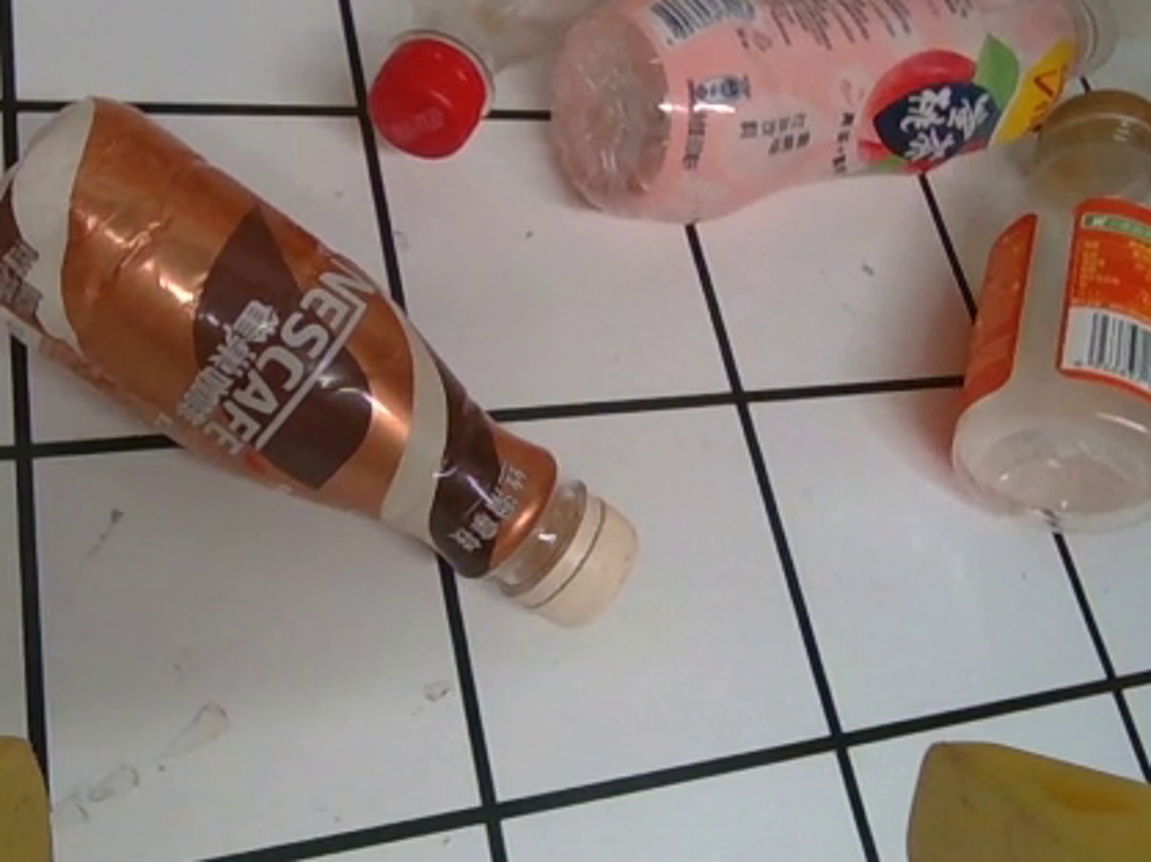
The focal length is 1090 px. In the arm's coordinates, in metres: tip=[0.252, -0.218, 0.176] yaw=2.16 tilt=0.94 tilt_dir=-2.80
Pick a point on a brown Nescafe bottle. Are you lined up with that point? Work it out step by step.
Brown Nescafe bottle: pixel (279, 351)
Where the gripper would land if lowered straight down: (237, 858)
Offset right in the picture ≈ -0.006 m (as if seen from straight overhead; perspective puts the point's pixel right of the landing spot)
Offset up in the picture ≈ 0.097 m
Picture right, in the arm's axes = (cos(yaw), sin(yaw)) = (cos(2.16), sin(2.16)) = (-0.556, 0.831)
Picture up, in the arm's axes = (-sin(yaw), cos(yaw)) = (-0.831, -0.556)
Move = offset right × picture right + offset up × picture up = -0.006 × (-0.556, 0.831) + 0.097 × (-0.831, -0.556) = (-0.077, -0.059) m
Target = tip + move = (0.252, -0.218) + (-0.077, -0.059) = (0.175, -0.277) m
Length of the move = √((-0.077)² + (-0.059)²) = 0.097 m
Lined up (within 0.02 m)? 0.097 ≥ 0.02, so no
